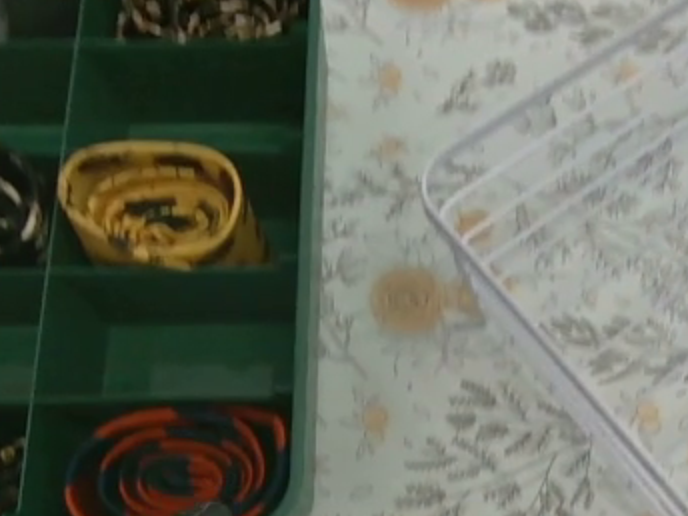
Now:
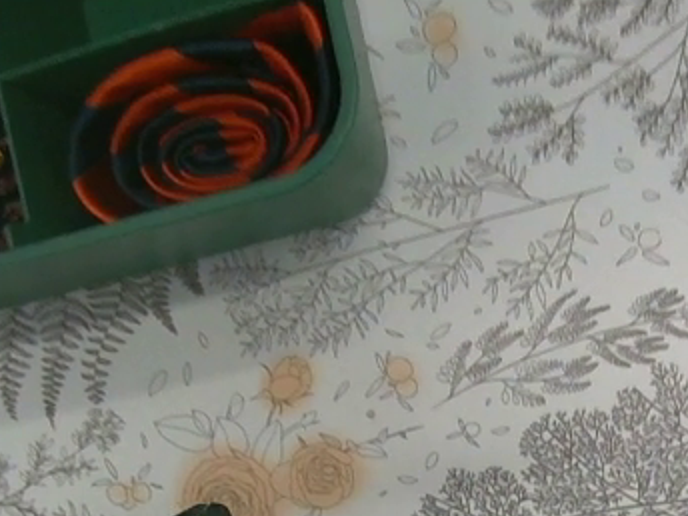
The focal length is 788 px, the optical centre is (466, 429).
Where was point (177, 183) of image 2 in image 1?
[144, 498]
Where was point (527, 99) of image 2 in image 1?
[427, 483]
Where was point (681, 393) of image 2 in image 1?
out of view
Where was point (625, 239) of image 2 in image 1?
out of view
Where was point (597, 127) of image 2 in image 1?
out of view
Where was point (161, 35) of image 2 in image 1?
[166, 401]
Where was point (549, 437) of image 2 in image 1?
out of view
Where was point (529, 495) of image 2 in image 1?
out of view
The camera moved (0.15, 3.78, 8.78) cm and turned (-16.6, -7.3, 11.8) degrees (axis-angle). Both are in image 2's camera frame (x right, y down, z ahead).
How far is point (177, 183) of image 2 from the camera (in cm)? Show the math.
In image 1: (144, 498)
Lens distortion: small
Corrected for the turn = (144, 498) rotated by (16.6, 7.3, -11.8) degrees = (251, 323)
Parallax in y = 323 - 183 = 140 px
Pixels from centre = 323 - 429 = -106 px
Depth = (focal length · move down - pixels from centre · move ahead) / parallax = (788 · 3.78 - (-106) · 8.78) / 140 = (2978.64 - (-930.68)) / 140 = 3909.32 / 140 = 27.9 cm
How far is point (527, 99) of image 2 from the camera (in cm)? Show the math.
In image 1: (427, 483)
Lens distortion: small
Corrected for the turn = (427, 483) rotated by (16.6, 7.3, -11.8) degrees = (516, 249)
Parallax in y = 249 - 99 = 150 px
Pixels from centre = 249 - 429 = -180 px
Depth = (focal length · move down - pixels from centre · move ahead) / parallax = (788 · 3.78 - (-180) · 8.78) / 150 = (2978.64 - (-1580.4)) / 150 = 4559.04 / 150 = 30.4 cm
